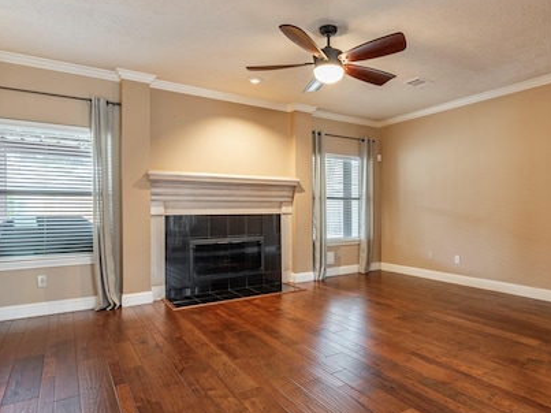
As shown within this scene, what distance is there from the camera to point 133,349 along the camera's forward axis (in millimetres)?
3256

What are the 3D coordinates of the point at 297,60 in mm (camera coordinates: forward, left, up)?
(4061, -258, 1579)

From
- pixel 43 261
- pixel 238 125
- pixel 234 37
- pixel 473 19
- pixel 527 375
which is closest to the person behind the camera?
pixel 527 375

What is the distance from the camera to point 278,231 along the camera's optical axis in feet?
18.9

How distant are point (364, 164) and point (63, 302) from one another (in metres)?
4.77

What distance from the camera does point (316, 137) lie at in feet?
19.8

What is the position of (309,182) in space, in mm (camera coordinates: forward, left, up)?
(5870, -568, 376)

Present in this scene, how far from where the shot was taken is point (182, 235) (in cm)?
511

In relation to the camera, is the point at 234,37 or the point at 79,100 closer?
the point at 234,37

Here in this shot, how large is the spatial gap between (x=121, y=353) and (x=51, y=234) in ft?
6.55

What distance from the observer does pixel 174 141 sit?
510 centimetres

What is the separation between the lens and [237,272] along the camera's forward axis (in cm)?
543

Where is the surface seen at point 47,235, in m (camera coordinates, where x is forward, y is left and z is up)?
(4.45, 2.49, -0.33)

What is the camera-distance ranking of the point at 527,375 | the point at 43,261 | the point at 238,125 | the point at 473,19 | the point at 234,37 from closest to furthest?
the point at 527,375 < the point at 473,19 < the point at 234,37 < the point at 43,261 < the point at 238,125

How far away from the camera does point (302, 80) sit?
4666mm

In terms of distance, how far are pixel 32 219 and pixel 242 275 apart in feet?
8.42

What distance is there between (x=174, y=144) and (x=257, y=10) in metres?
2.48

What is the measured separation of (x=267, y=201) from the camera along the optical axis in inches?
222

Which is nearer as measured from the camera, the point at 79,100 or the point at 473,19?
the point at 473,19

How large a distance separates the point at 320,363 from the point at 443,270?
359 cm

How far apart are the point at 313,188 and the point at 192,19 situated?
10.6ft

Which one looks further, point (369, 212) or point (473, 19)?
point (369, 212)

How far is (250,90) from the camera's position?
5186mm
